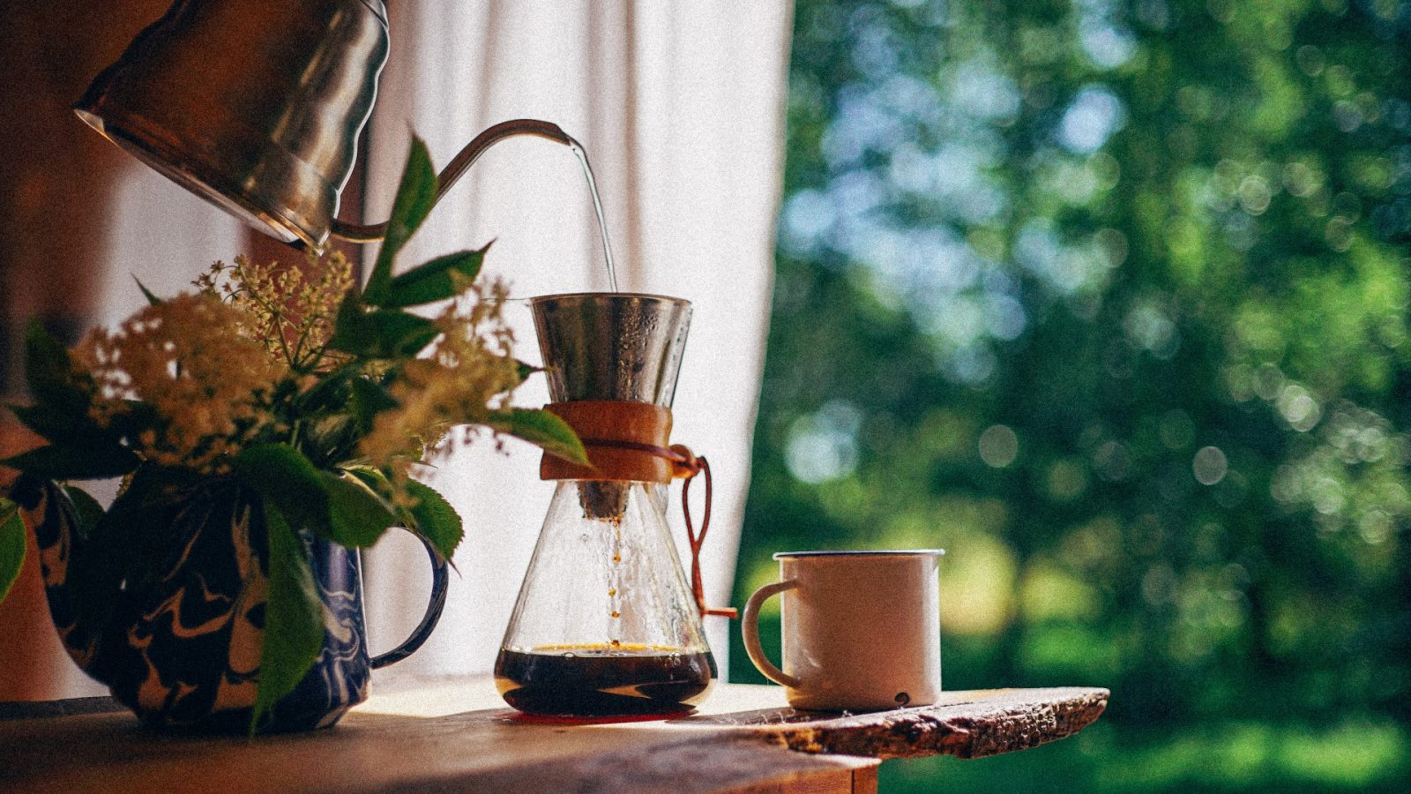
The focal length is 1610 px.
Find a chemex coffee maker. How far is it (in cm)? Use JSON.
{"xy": [610, 526], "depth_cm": 83.9}
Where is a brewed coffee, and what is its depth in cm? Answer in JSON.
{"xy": [603, 681], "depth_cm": 78.8}
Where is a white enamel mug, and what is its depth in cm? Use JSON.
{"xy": [854, 629], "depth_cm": 84.6}
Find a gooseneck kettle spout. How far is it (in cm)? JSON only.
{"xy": [462, 167], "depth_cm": 87.5}
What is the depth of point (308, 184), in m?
0.785
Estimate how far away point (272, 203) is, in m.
0.767
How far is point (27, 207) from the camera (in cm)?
96.9
